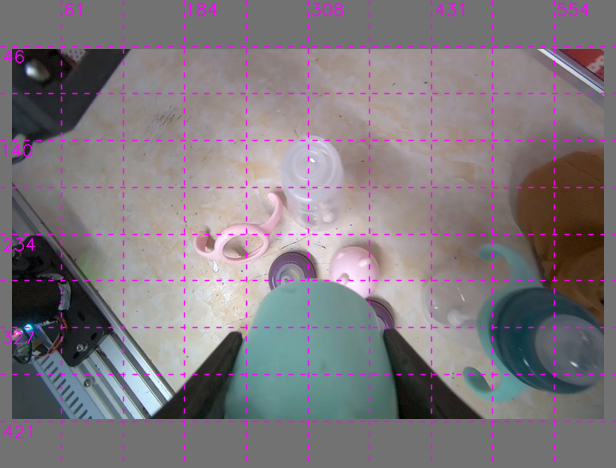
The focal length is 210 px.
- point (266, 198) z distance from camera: 0.320 m
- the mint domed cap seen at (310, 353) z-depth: 0.069 m
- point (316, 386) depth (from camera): 0.063 m
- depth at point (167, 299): 0.313 m
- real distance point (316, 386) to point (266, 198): 0.282 m
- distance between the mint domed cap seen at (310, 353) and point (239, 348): 0.037 m
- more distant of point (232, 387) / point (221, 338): point (221, 338)
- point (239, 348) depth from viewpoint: 0.089 m
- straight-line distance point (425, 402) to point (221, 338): 0.307 m
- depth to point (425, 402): 0.062 m
